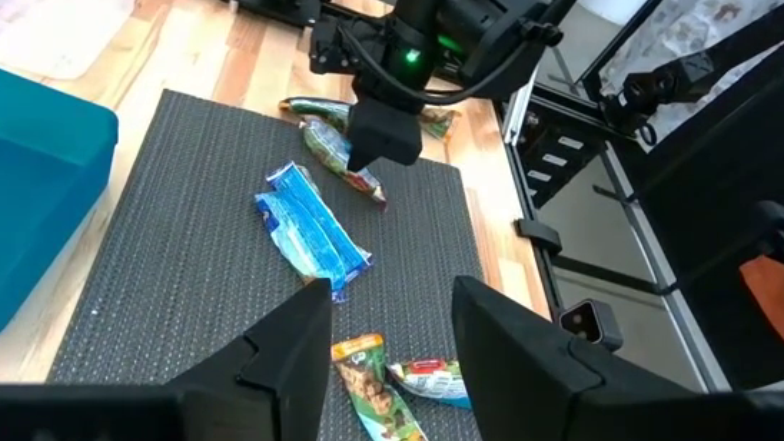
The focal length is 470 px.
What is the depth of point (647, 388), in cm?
5.8
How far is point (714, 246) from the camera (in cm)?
193.1
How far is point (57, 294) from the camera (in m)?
0.330
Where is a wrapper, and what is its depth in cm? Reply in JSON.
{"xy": [358, 355], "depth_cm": 36.7}
